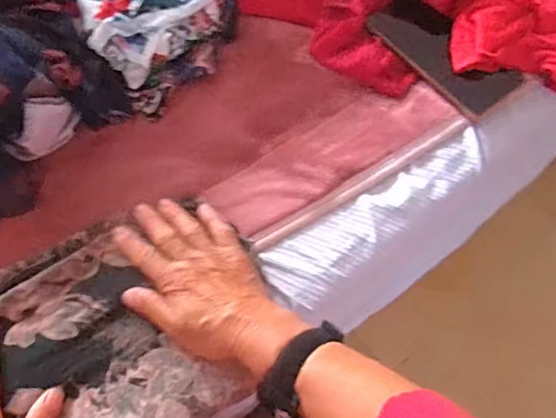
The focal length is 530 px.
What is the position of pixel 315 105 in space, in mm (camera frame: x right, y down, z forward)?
(38, -111, 580)

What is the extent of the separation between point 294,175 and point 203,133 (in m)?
0.107

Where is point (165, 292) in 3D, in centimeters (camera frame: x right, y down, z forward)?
(-10.0, 7.3, 46.1)

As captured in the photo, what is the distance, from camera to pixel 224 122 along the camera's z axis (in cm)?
56.3

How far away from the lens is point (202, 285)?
45.4 centimetres

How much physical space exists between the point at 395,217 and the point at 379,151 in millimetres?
70

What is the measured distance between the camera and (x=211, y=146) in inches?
21.88

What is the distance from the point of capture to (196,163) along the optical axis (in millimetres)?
551

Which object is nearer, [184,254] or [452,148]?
[184,254]

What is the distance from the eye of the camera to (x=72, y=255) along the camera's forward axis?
478 mm

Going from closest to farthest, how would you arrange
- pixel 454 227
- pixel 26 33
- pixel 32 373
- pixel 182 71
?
pixel 32 373
pixel 26 33
pixel 182 71
pixel 454 227

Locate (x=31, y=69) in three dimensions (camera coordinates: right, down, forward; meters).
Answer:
(-0.232, -0.130, 0.476)

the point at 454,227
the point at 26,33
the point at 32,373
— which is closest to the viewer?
the point at 32,373

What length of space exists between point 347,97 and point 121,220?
0.897 ft

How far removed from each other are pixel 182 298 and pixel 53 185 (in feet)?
0.628

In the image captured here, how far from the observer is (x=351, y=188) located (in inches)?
21.22

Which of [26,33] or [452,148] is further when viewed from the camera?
[452,148]

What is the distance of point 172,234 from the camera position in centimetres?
49.3

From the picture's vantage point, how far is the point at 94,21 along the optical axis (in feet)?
1.697

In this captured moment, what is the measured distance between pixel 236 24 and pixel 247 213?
0.752ft

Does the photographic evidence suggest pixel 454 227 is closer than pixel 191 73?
No

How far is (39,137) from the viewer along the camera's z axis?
0.497 m

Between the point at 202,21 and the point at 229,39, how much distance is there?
38 mm
